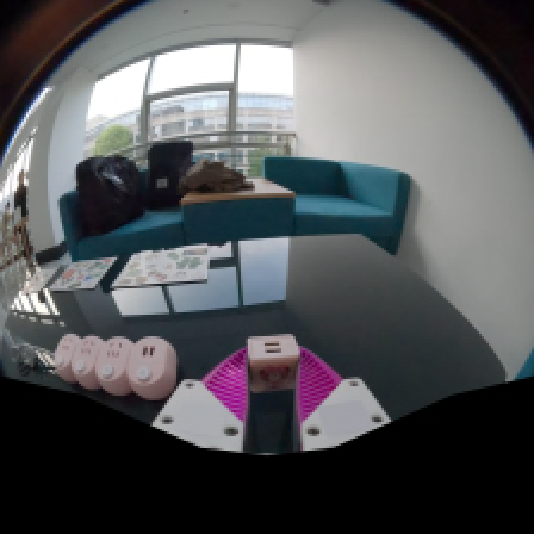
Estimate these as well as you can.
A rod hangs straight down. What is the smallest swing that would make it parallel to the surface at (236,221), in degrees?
0 deg
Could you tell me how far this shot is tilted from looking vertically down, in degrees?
60 deg
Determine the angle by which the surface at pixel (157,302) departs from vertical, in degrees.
90 deg
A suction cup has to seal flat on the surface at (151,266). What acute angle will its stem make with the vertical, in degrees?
0 deg
